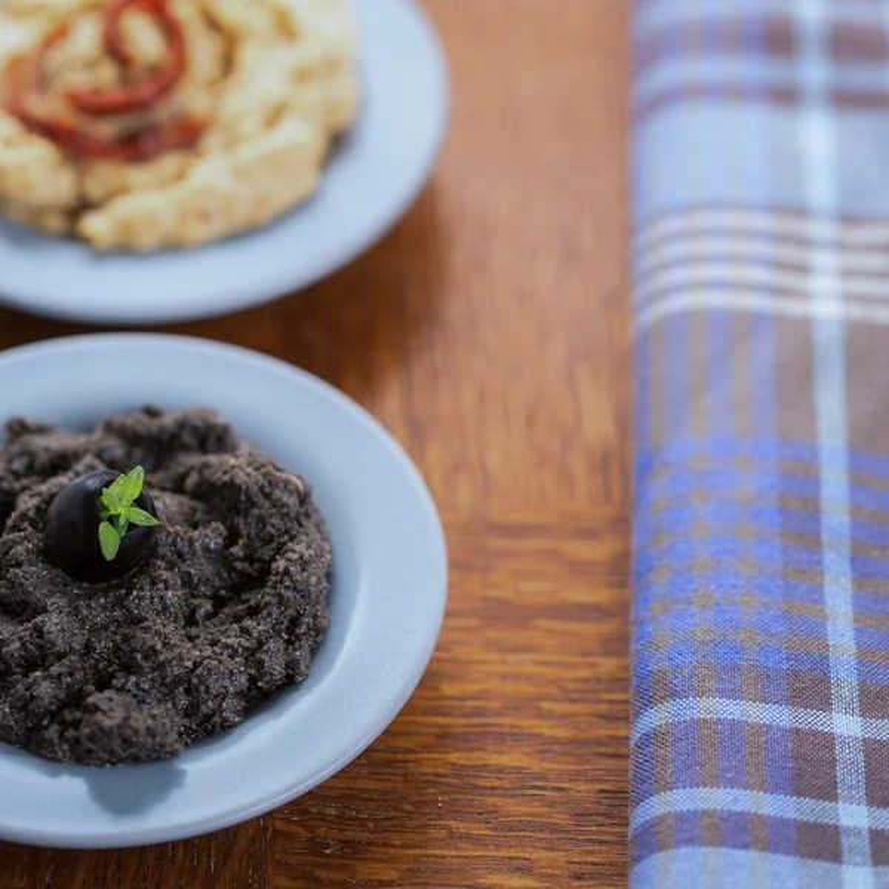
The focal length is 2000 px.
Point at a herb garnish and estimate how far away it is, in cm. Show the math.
Location: (122, 511)
Edge pixels: (105, 559), (137, 467)
Apparent size = √((137 − 105)² + (559 − 467)²) = 97 px
Real size ≈ 1.7 cm
Depth = focal length × real size ÷ apparent size = 2000 × 1.7 ÷ 97 = 35.1 cm
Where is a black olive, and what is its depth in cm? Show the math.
Location: (85, 532)
Edge pixels: (57, 497), (132, 569)
Apparent size = √((132 − 57)² + (569 − 497)²) = 104 px
Real size ≈ 1.9 cm
Depth = focal length × real size ÷ apparent size = 2000 × 1.9 ÷ 104 = 36.5 cm
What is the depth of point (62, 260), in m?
0.445
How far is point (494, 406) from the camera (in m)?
0.457
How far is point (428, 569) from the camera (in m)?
0.386
